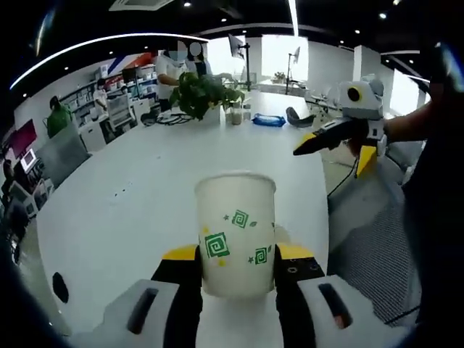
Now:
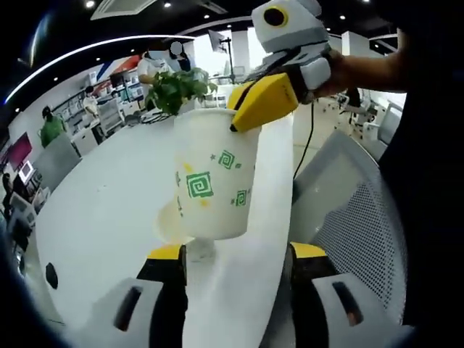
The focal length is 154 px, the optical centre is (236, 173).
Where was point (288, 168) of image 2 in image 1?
[321, 186]
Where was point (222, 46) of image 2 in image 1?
[240, 52]
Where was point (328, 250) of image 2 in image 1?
[361, 259]
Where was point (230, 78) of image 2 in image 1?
[246, 85]
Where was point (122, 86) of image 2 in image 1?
[133, 82]
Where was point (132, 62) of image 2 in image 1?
[144, 59]
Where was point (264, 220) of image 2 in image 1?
[310, 235]
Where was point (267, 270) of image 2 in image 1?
hidden
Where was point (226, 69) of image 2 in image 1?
[243, 75]
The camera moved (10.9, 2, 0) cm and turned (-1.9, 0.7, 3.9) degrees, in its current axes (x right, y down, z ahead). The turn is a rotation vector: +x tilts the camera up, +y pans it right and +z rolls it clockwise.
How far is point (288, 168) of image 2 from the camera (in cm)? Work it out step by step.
Same point in image 1: (321, 186)
Lens distortion: too large to triangulate
Estimated depth ≈ 40.9 cm
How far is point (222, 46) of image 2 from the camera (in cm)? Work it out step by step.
Same point in image 1: (240, 52)
Lens distortion: too large to triangulate
Estimated depth ≈ 166.9 cm
